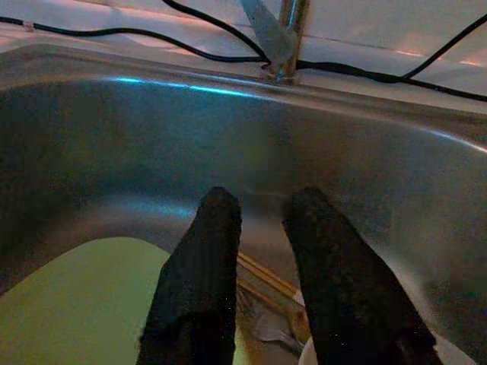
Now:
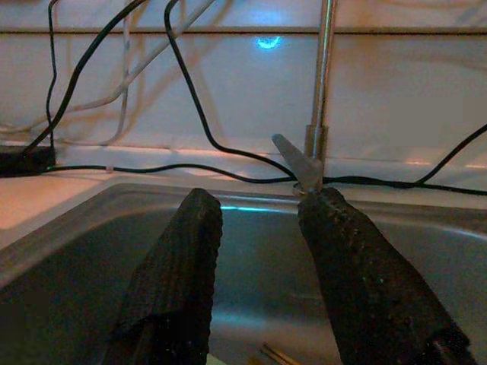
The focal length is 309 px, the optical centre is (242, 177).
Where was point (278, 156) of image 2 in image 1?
[248, 29]
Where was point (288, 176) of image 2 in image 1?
[257, 55]
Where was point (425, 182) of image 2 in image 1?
[412, 78]
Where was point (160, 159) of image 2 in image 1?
[97, 19]
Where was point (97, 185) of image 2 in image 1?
[7, 42]
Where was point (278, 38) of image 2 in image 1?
out of view
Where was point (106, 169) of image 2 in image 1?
[23, 25]
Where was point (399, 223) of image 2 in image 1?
[376, 119]
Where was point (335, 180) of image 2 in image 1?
[311, 65]
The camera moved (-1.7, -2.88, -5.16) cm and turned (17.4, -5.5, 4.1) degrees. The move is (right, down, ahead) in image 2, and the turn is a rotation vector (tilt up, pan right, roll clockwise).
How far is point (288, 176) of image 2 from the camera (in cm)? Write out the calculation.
In image 1: (257, 55)
Lens distortion: small
Corrected for the turn = (257, 55) rotated by (-17.4, 5.5, -4.1) degrees = (280, 152)
Disparity in y = 152 - 176 = -24 px
Pixels from centre = 152 - 177 = -25 px
Depth = (focal length * move down - pixels from centre * move ahead) / disparity = (309 * (-2.88) - (-25) * (-5.16)) / (-24) = (-889.92 - 129) / (-24) = -1018.92 / (-24) = 42.5 cm
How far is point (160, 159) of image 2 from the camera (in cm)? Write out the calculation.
In image 1: (97, 19)
Lens distortion: small
Corrected for the turn = (97, 19) rotated by (-17.4, 5.5, -4.1) degrees = (137, 136)
Disparity in x = 137 - 160 = -23 px
Pixels from centre = 137 - 242 = -105 px
Depth = (focal length * move right - pixels from centre * move ahead) / disparity = (309 * (-1.7) - (-105) * (-5.16)) / (-23) = (-525.3 - 541.8) / (-23) = -1067.1 / (-23) = 46.4 cm
